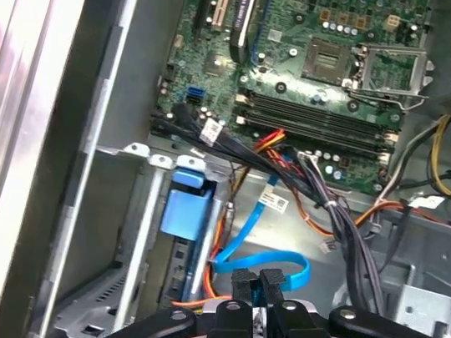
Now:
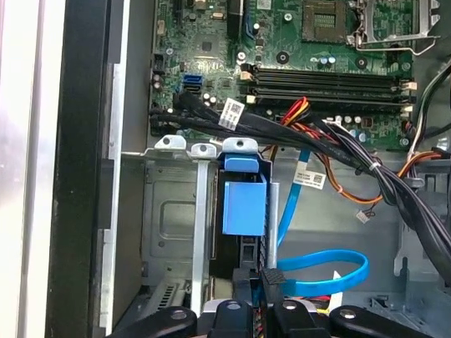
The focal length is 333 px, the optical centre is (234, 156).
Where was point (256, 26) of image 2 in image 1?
[262, 55]
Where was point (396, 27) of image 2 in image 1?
[394, 79]
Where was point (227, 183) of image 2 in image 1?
[174, 191]
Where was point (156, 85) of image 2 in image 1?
[163, 91]
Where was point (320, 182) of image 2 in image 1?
[282, 206]
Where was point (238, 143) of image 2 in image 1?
[190, 161]
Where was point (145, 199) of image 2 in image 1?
[135, 187]
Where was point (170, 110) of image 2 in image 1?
[170, 115]
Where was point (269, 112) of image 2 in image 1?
[256, 134]
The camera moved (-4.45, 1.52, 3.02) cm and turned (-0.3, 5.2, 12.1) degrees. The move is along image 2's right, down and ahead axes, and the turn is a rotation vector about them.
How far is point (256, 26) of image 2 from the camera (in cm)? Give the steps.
Match in image 1: (262, 55)
Lens distortion: small
With the camera's turn undone = (262, 55) rotated by (0.3, -5.2, -12.1) degrees = (210, 53)
Disparity in x = 210 − 256 = -46 px
Pixels from centre = 210 − 234 = -24 px
Depth = (focal length × move right − pixels from centre × move ahead) / disparity = (333 × (-4.45) − (-24) × 3.02) / (-46) = (-1481.85 − (-72.48)) / (-46) = -1409.37 / (-46) = 30.6 cm
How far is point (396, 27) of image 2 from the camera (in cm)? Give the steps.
Match in image 1: (394, 79)
Lens distortion: small
With the camera's turn undone = (394, 79) rotated by (0.3, -5.2, -12.1) degrees = (340, 52)
Disparity in x = 340 − 396 = -56 px
Pixels from centre = 340 − 234 = 106 px
Depth = (focal length × move right − pixels from centre × move ahead) / disparity = (333 × (-4.45) − 106 × 3.02) / (-56) = (-1481.85 − 320.12) / (-56) = -1801.97 / (-56) = 32.2 cm
